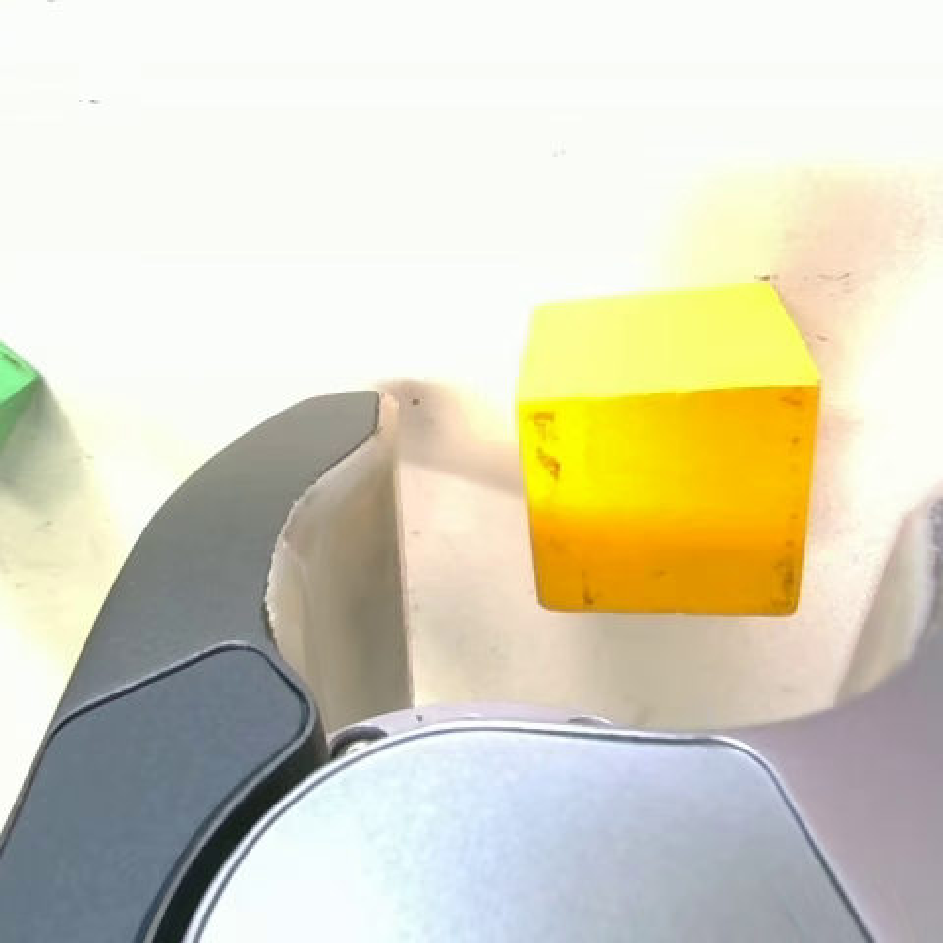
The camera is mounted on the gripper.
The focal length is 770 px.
[request] Which side of centre would the yellow cube at [670, 403] appear on in a copy of this photo wrongly mirrored left-to-right once, right or left?
[A] right
[B] left
[reply] B
[request] Which vertical line of a 3x3 composition grid lies closer to the yellow cube at [670, 403]: right or left?
[A] left
[B] right
[reply] B
